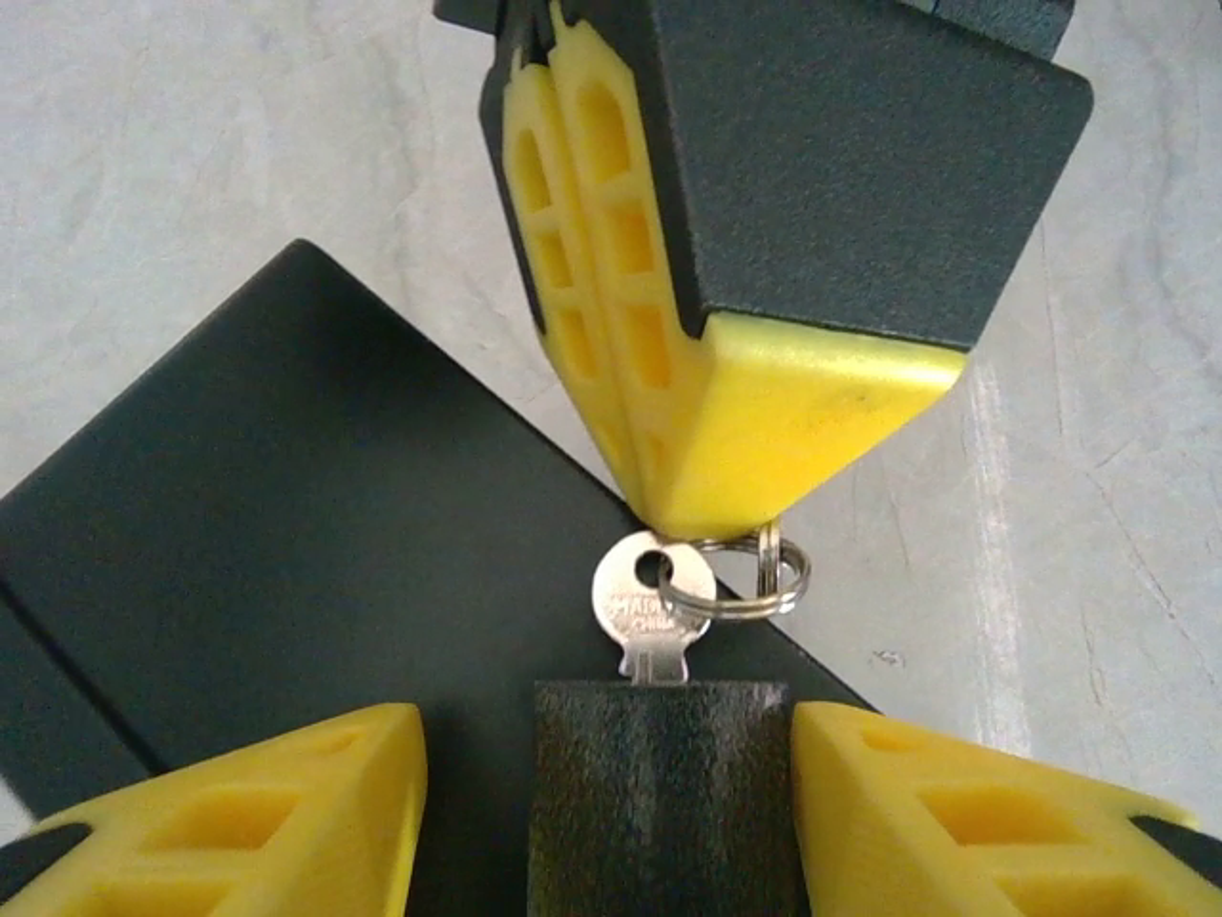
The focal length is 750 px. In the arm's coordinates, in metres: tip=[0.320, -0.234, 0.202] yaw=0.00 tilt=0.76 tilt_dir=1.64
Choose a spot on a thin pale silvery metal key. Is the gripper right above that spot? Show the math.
Thin pale silvery metal key: pixel (634, 616)
Going straight down, the gripper lands at: (606, 744)
Error right in the image ≈ 0.003 m
Error up in the image ≈ 0.016 m
Image right, in the arm's axes = (cos(yaw), sin(yaw)) = (cos(0.00), sin(0.00)) = (1.000, 0.000)
Image up, in the arm's axes = (-sin(yaw), cos(yaw)) = (0.000, 1.000)
Move = error right · image right + error up · image up = 0.003 · (1.000, 0.000) + 0.016 · (0.000, 1.000) = (0.003, 0.016) m
Target = tip + move = (0.320, -0.234) + (0.003, 0.016) = (0.323, -0.218) m
Distance to move = √(0.003² + 0.016²) = 0.016 m
Lined up (within 0.02 m)? 0.016 < 0.02, so yes
